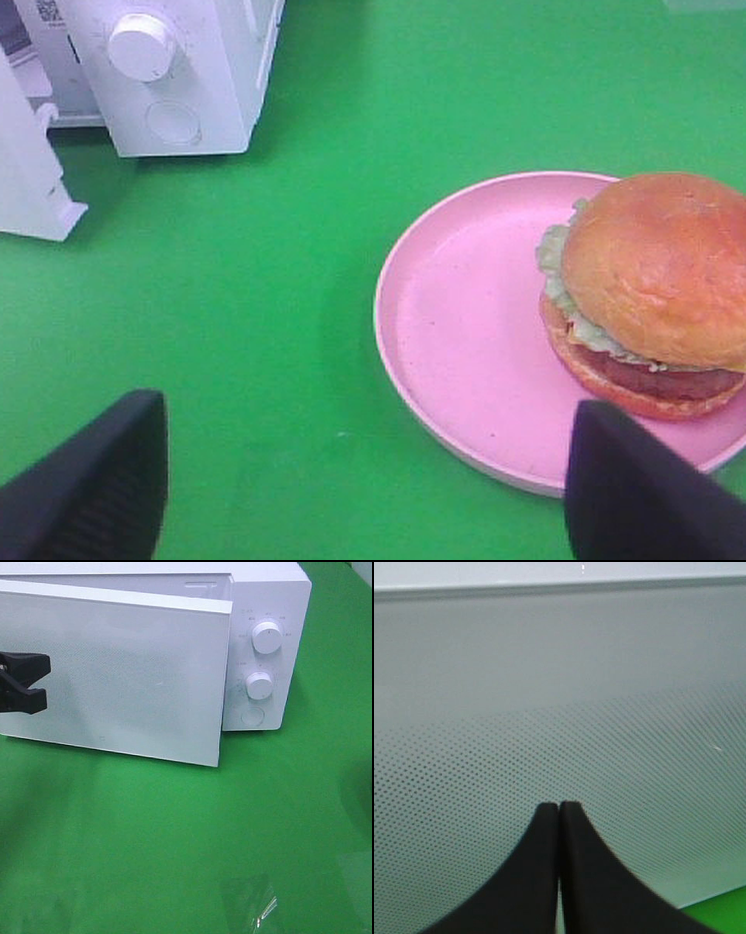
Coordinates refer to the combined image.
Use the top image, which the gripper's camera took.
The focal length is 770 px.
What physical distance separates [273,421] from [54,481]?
32.6 cm

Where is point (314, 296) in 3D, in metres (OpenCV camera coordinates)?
(-0.035, 0.009, 0.461)

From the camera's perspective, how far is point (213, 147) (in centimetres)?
52.1

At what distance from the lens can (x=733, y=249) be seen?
33.3cm

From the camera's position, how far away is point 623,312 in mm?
344

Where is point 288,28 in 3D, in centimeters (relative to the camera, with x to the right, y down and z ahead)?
(-7.3, -21.6, 65.5)

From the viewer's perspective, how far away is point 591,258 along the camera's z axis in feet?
1.160

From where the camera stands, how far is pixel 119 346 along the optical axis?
0.446 m

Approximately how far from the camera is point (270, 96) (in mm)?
592

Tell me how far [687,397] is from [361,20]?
429 millimetres

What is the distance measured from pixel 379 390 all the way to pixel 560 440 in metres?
0.096

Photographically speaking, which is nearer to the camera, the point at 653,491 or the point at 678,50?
the point at 653,491

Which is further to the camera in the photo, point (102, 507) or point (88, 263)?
point (88, 263)

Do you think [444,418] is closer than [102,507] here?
No

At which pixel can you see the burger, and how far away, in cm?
(666, 293), 33.5 cm

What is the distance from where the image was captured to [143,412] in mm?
103

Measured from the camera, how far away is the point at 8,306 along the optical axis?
1.545 feet

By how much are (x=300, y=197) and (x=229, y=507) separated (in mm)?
216
